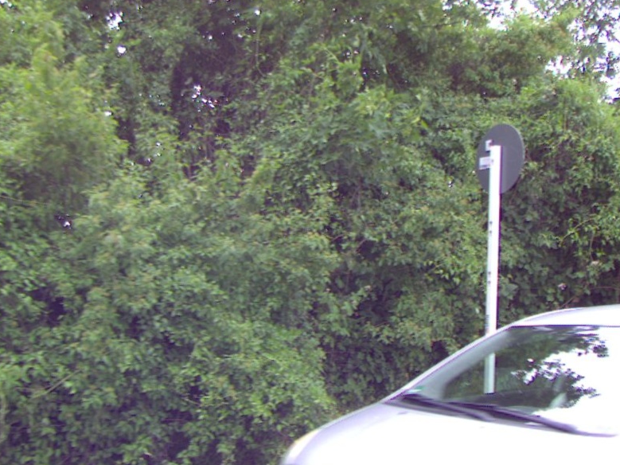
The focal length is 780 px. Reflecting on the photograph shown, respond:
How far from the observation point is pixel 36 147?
6.06 m

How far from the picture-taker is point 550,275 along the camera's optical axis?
31.8 ft

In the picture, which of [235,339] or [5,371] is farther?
[235,339]

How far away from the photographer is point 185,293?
5.94 metres

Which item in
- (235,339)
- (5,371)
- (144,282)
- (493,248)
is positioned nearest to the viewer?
(5,371)

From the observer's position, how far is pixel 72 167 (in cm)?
646

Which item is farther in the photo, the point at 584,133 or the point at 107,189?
the point at 584,133

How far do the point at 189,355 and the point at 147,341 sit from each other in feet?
1.12

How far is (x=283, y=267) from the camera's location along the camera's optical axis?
7.07m

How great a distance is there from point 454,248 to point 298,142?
75.8 inches

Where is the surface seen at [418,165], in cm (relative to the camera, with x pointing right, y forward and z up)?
(114, 898, 69)

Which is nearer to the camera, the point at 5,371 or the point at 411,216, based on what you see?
the point at 5,371

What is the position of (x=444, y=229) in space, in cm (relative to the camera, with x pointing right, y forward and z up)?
(132, 826, 1)

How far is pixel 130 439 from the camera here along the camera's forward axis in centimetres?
575

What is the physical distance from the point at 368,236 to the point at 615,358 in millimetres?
3774

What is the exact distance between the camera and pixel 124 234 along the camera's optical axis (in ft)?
18.1

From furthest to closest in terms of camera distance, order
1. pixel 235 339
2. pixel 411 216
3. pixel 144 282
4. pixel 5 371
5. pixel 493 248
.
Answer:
pixel 493 248
pixel 411 216
pixel 235 339
pixel 144 282
pixel 5 371

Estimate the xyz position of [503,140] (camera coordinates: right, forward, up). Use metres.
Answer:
(1.64, 7.30, 0.74)

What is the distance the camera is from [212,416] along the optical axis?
5.97 m

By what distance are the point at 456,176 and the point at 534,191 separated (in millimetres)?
1037

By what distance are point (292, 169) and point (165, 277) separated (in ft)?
7.39

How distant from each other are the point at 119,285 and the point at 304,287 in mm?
2649

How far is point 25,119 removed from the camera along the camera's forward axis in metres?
6.17
